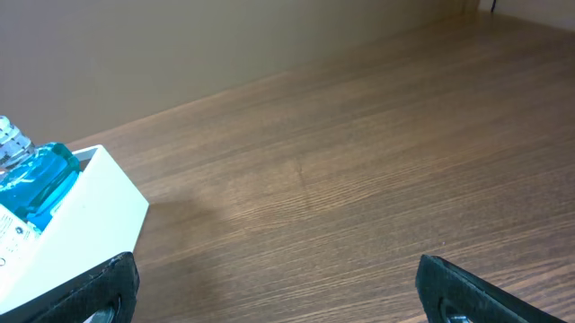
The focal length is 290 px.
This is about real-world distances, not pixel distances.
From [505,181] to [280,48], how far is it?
446mm

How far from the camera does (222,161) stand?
420mm

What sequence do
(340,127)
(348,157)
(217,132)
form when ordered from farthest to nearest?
(217,132) → (340,127) → (348,157)

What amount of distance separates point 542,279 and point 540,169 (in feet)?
0.406

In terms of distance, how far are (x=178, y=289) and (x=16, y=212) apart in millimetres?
150

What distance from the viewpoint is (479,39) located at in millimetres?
519

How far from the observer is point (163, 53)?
539mm

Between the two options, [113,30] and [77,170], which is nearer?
[77,170]

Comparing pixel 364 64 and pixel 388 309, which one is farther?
pixel 364 64

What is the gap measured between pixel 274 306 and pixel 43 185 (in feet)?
0.744

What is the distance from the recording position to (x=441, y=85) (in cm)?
43.6

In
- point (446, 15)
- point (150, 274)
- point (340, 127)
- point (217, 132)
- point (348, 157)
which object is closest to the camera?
point (150, 274)

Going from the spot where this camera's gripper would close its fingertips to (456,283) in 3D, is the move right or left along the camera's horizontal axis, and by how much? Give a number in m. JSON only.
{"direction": "right", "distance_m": 0.045}

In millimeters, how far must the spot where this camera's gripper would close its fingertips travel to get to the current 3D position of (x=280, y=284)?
182

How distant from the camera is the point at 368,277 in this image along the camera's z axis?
24.6 centimetres

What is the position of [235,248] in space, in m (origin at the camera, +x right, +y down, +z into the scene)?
(-0.050, 0.091, 0.300)

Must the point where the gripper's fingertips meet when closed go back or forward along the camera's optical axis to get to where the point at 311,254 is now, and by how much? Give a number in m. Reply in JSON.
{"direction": "forward", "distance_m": 0.180}

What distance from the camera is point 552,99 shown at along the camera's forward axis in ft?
1.172

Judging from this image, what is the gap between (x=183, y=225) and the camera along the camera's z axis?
0.343 meters

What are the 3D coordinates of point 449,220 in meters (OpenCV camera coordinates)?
(0.152, 0.055, 0.268)

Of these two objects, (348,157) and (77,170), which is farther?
(348,157)

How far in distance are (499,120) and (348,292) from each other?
0.284m

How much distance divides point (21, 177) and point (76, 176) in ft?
0.160

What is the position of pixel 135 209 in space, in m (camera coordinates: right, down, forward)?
(-0.180, 0.059, 0.350)

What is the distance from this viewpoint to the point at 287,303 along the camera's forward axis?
0.804 ft

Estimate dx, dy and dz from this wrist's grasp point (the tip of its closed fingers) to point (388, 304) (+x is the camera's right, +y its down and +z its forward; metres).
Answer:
(0.081, 0.078, 0.131)

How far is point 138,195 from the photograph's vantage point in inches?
14.46
